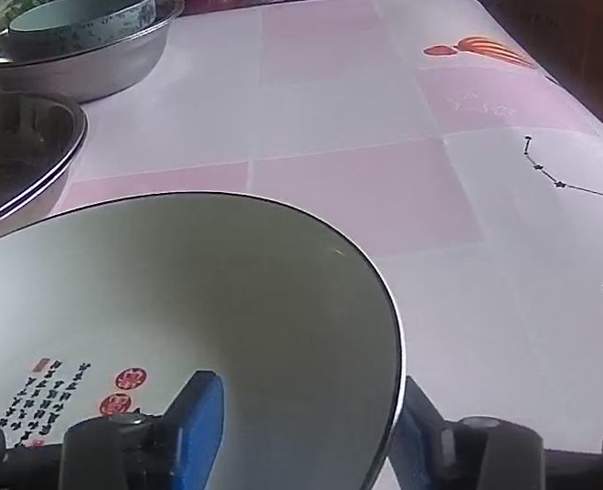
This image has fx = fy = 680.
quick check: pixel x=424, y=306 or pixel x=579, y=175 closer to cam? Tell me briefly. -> From the camera's viewpoint, the closer of pixel x=424, y=306 and pixel x=579, y=175 is pixel x=424, y=306.
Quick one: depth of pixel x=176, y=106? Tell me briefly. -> Pixel x=176, y=106 sits 0.439 meters from the camera.
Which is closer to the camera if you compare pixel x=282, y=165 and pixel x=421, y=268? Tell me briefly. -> From the camera's viewpoint, the closer of pixel x=282, y=165 and pixel x=421, y=268 is pixel x=421, y=268.
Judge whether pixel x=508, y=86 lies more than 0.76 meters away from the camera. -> no
